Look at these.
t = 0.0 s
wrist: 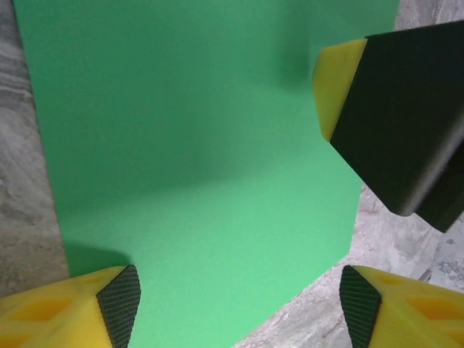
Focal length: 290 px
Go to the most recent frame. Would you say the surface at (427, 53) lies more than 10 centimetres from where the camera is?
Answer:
No
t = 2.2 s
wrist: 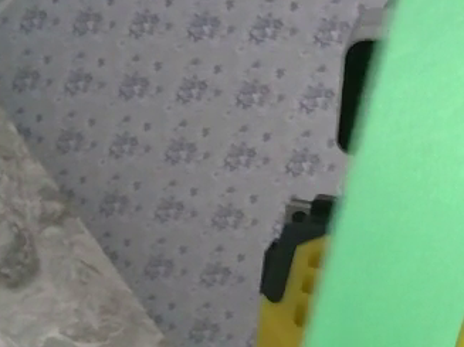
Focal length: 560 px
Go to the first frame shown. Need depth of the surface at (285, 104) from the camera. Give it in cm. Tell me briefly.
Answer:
Approximately 12.4 centimetres.
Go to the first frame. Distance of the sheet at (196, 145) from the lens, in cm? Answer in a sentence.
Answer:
Its depth is about 9.8 centimetres.
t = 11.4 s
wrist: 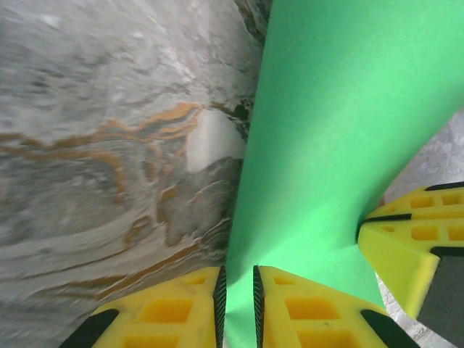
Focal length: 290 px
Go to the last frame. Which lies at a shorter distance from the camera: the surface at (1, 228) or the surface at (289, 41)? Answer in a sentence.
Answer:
It's the surface at (1, 228).
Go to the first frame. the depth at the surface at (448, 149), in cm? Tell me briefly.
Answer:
7.8 centimetres from the camera.
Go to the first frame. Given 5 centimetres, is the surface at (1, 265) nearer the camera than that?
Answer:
No
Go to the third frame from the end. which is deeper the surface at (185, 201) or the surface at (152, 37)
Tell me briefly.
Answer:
The surface at (185, 201), by depth.
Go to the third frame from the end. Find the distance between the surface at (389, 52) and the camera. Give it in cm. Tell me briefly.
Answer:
Depth: 8.1 centimetres.
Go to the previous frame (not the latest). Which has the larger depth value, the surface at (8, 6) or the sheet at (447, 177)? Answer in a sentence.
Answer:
The surface at (8, 6) is further.
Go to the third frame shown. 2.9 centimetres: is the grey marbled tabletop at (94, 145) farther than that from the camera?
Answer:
Yes
